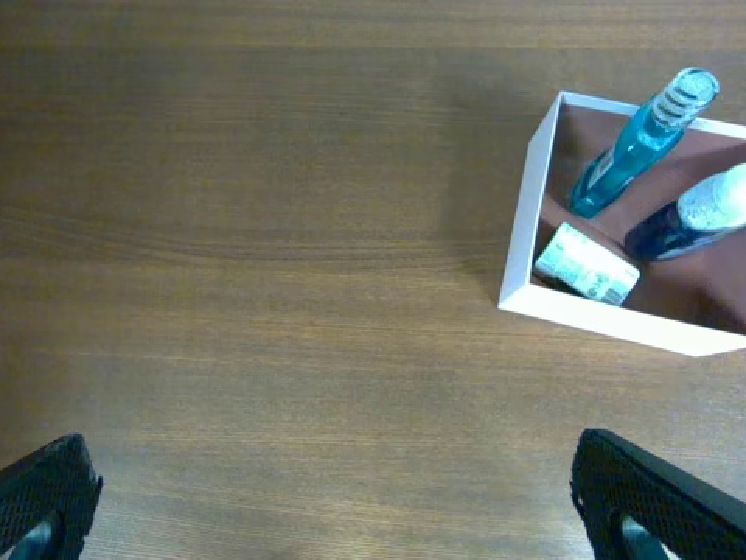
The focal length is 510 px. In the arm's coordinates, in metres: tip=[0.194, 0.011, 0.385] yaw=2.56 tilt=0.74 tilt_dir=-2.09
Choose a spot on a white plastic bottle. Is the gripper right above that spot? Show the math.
White plastic bottle: at (734, 199)
Going straight down, the gripper lands at: (360, 435)
Offset right in the picture ~ 0.295 m
Offset up in the picture ~ 0.181 m
Picture right, in the arm's axes = (cos(yaw), sin(yaw)) = (cos(2.56), sin(2.56)) = (-0.836, 0.549)
Picture up, in the arm's axes = (-sin(yaw), cos(yaw)) = (-0.549, -0.836)
Move = offset right * picture right + offset up * picture up = 0.295 * (-0.836, 0.549) + 0.181 * (-0.549, -0.836) = (-0.346, 0.011) m
Goal = tip + move = (0.194, 0.011) + (-0.346, 0.011) = (-0.152, 0.022) m
Distance to move = sqrt((-0.346)**2 + 0.011**2) = 0.346 m
Lined up (within 0.02 m)? 0.346 >= 0.02, so no
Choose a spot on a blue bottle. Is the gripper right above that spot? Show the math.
Blue bottle: at (651, 134)
Going straight down, the gripper lands at: (360, 435)
Offset right in the picture ~ 0.234 m
Offset up in the picture ~ 0.233 m
Picture right, in the arm's axes = (cos(yaw), sin(yaw)) = (cos(2.56), sin(2.56)) = (-0.836, 0.549)
Picture up, in the arm's axes = (-sin(yaw), cos(yaw)) = (-0.549, -0.836)
Move = offset right * picture right + offset up * picture up = 0.234 * (-0.836, 0.549) + 0.233 * (-0.549, -0.836) = (-0.324, -0.066) m
Goal = tip + move = (0.194, 0.011) + (-0.324, -0.066) = (-0.130, -0.055) m
Distance to move = sqrt((-0.324)**2 + (-0.066)**2) = 0.331 m
Lined up (within 0.02 m)? 0.331 >= 0.02, so no
